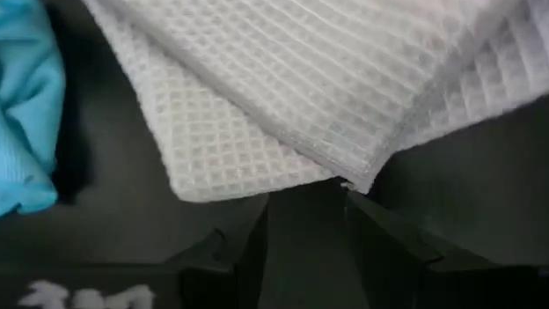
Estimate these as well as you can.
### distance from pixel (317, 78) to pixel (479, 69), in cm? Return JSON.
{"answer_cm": 6.8}

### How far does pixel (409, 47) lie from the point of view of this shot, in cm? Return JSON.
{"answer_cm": 11.2}

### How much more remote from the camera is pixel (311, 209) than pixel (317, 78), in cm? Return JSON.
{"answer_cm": 2.4}

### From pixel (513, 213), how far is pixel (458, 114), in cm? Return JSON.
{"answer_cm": 5.5}

